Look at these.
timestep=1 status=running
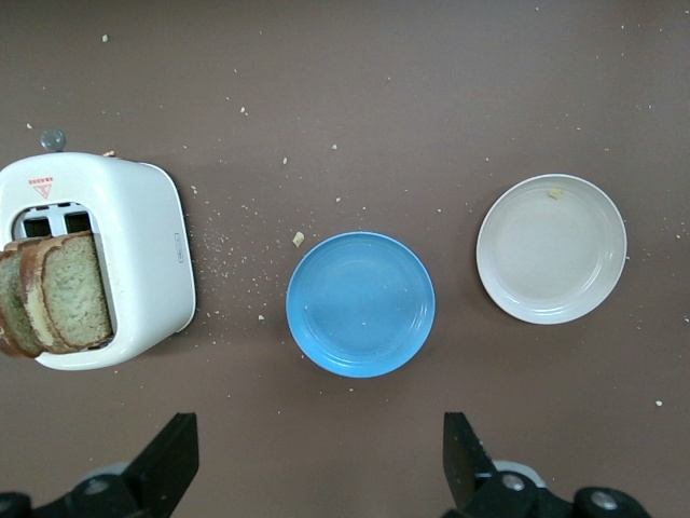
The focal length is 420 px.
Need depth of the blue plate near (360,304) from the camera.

572 mm

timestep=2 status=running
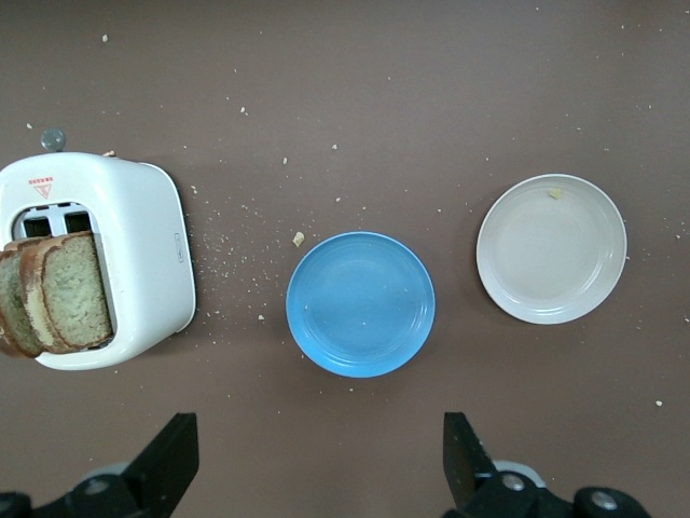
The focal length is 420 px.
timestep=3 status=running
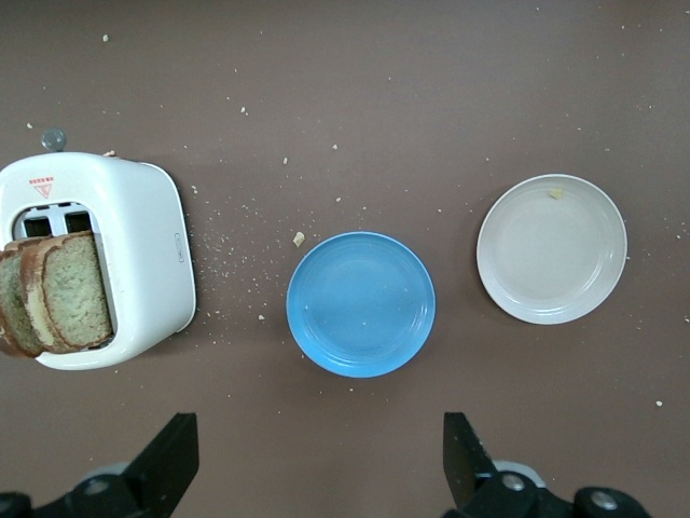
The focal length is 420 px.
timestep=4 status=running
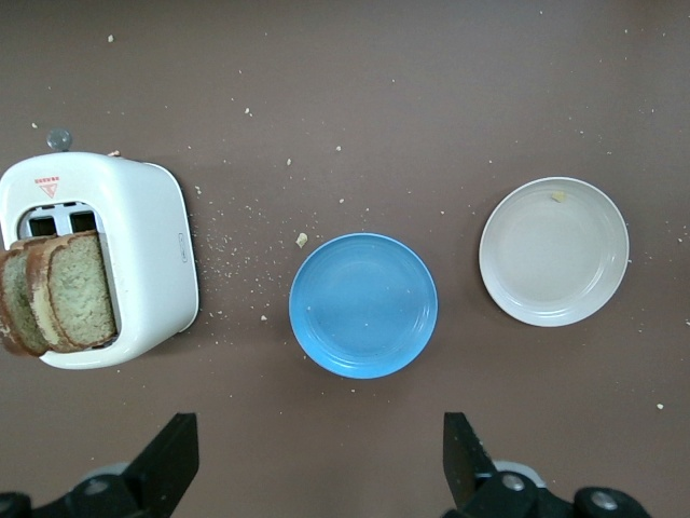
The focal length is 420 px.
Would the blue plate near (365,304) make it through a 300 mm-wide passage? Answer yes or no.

yes

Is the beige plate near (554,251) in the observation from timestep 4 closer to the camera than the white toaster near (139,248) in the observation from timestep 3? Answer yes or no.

no

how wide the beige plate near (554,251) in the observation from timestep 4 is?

198 mm

